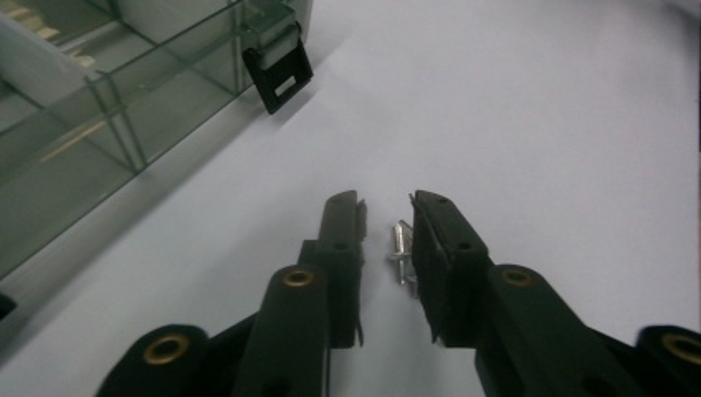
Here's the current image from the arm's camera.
How far back from the lens is pixel (523,286)? Measure in centimeters. Roughly is fine.
Answer: ~7 cm
Checking: how far is pixel (386,194) from my camera right now? Measure in centimeters. Roughly is fine.
Answer: ~14 cm
I'd like to know which is nearer the camera: pixel (293,219) or pixel (642,263).
Answer: pixel (293,219)
What's the depth of pixel (300,65) in this frame? Measure in centimeters. Roughly is fine.
Answer: ~14 cm
what is distance of pixel (238,164) to the camera
Measure in centimeters. Roughly is fine.
Answer: ~13 cm
i need the depth for pixel (476,182)
Measure in centimeters. Roughly is fine.
Answer: ~15 cm
